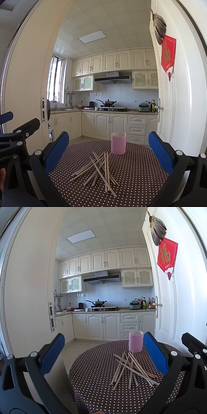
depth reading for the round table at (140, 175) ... 0.28 m
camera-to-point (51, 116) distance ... 1.65 m
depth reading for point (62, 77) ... 2.66 m
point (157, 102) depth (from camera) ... 2.17 m
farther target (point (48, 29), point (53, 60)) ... point (53, 60)
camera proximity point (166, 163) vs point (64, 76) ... point (166, 163)
